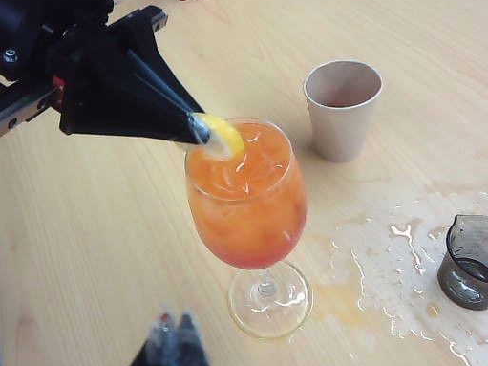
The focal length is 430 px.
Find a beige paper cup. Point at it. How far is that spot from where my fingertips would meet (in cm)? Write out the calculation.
Where the fingertips would meet: at (177, 321), depth ≈ 9.6 cm
Beige paper cup: at (343, 89), depth ≈ 47.5 cm
Forward = object depth - fingertip depth = 47.5 - 9.6 = 37.9 cm
Right of the fingertips ≈ 14.5 cm
Down from the fingertips ≈ -10.6 cm
Straight-line distance = √(forward² + right² + down²) = √(37.9² + 14.5² + (-10.6)²) = 41.9 cm
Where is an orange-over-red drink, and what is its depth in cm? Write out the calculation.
Position in the image: (247, 201)
Edge pixels: (191, 210), (302, 178)
Apparent span = √((302 - 191)² + (210 - 178)²) = 116 px
True span ≈ 6.9 cm
Distance from the camera = focal length · true span / apparent span = 430 · 6.9 / 116 = 25.6 cm
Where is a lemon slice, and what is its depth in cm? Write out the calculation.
Position in the image: (224, 143)
Edge pixels: (214, 116), (227, 158)
Apparent span = √((227 - 214)² + (158 - 116)²) = 44 px
True span ≈ 2.6 cm
Distance from the camera = focal length · true span / apparent span = 430 · 2.6 / 44 = 25.4 cm
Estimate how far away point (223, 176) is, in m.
0.252
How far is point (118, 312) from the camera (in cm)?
41.9
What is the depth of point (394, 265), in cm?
40.2
